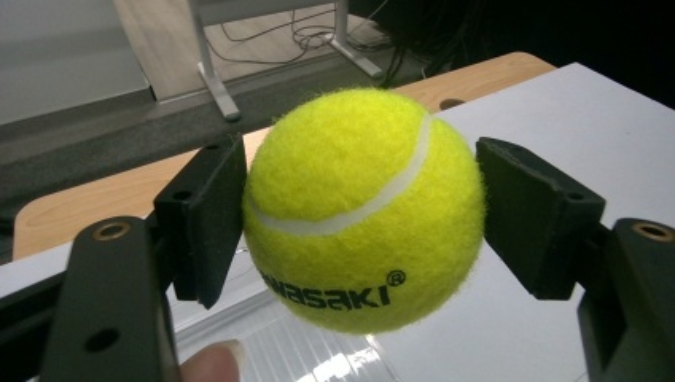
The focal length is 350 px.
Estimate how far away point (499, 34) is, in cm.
150.1
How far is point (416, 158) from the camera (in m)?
0.07
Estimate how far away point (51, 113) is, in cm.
155.0
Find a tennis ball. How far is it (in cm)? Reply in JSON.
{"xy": [363, 202], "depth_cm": 6.5}
